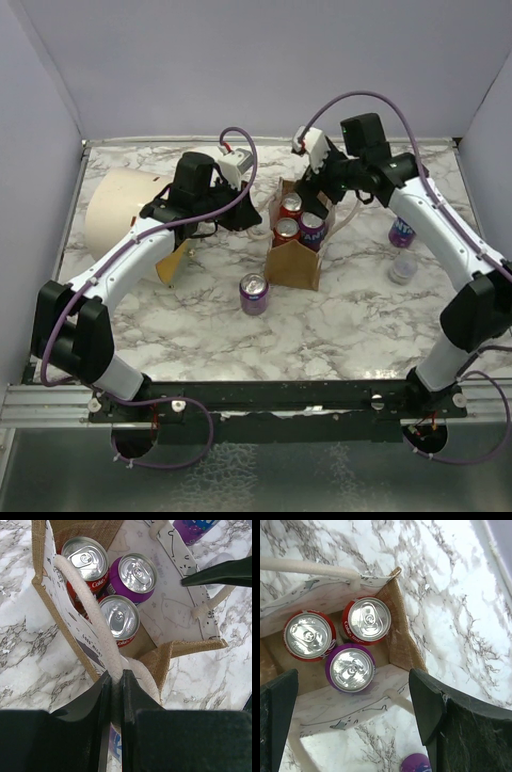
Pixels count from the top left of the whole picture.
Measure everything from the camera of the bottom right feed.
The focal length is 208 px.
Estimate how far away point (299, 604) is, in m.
0.23
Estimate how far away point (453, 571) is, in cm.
39.9
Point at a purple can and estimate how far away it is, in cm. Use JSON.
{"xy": [350, 669], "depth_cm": 25.2}
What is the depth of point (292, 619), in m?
0.24
